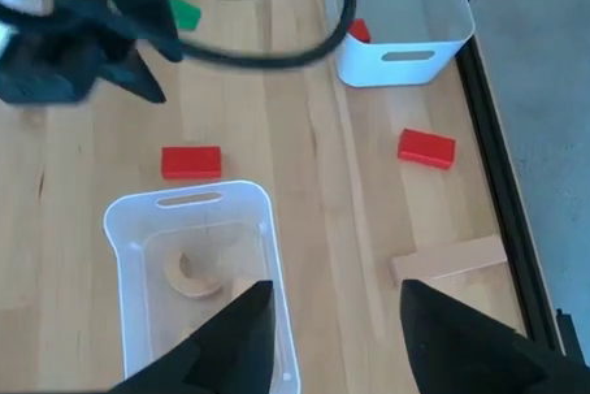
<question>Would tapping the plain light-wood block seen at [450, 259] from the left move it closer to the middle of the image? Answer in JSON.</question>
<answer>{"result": "no"}</answer>
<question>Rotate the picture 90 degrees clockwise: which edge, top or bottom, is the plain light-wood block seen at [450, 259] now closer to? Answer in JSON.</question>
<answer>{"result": "bottom"}</answer>
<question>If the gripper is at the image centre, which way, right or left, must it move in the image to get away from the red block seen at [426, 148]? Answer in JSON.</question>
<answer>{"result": "left"}</answer>
